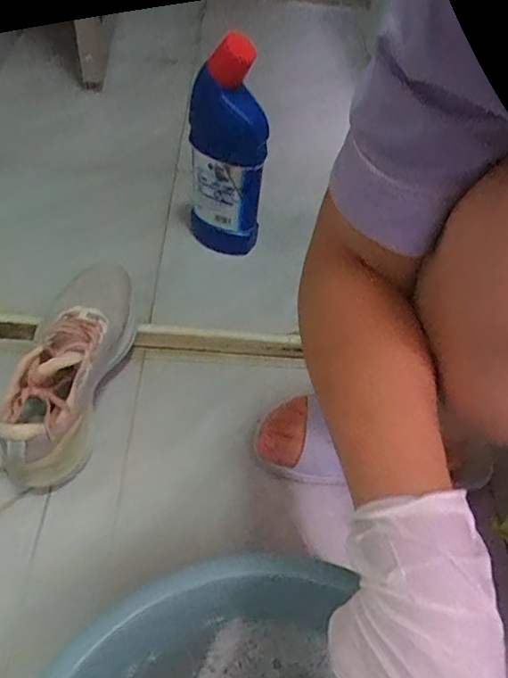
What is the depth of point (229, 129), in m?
0.683
